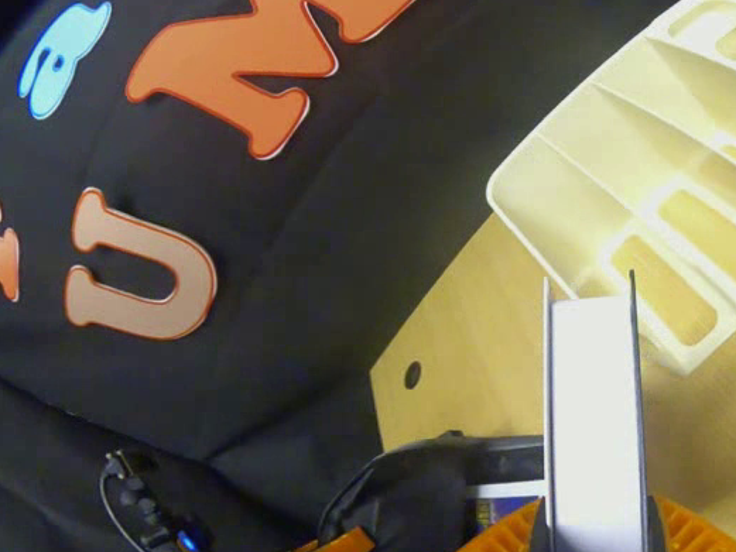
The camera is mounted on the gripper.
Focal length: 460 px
Is point x=531, y=271 more than 140 cm from where the picture was taken?
Options: No | Yes
No
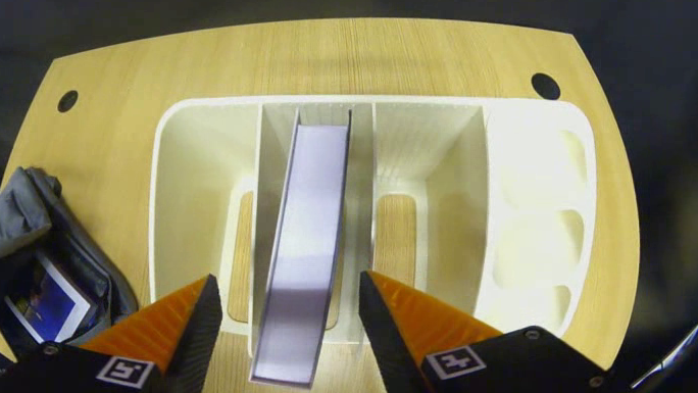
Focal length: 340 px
Is point x=205, y=251 more than 70 cm from where the picture was taken?
Options: No | Yes
No
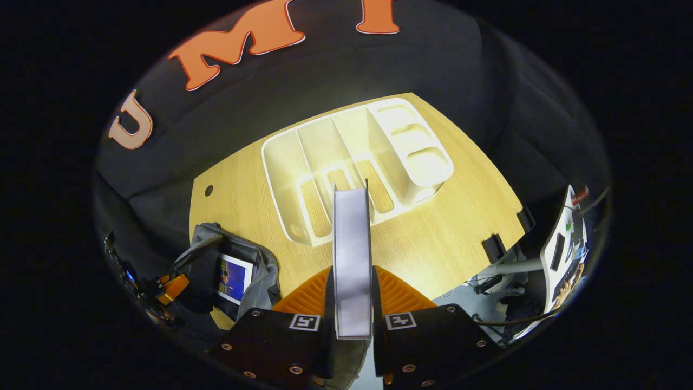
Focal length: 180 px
Is the wooden counter at x=433, y=238 more than 60 cm from where the picture was taken?
Options: Yes | No
No
